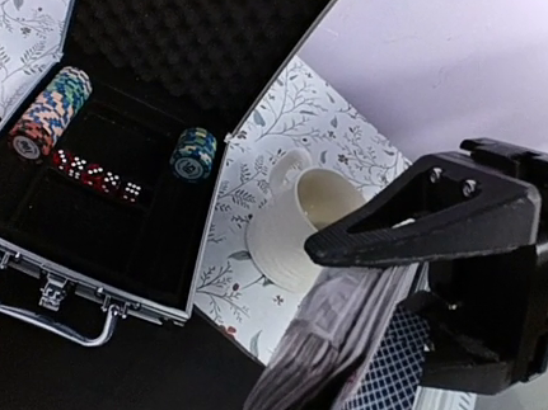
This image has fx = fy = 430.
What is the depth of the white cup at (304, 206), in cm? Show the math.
Actual size ≈ 11.5 cm
Endpoints: (262, 272), (327, 171)
Size in the image = √((327 − 262)² + (272 − 171)²) = 120 px
Distance from the camera = focal length × actual size / size in the image = 430 × 11.5 / 120 = 41.2 cm
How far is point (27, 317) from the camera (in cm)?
24.5
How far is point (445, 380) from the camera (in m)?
0.155
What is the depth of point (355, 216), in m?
0.157
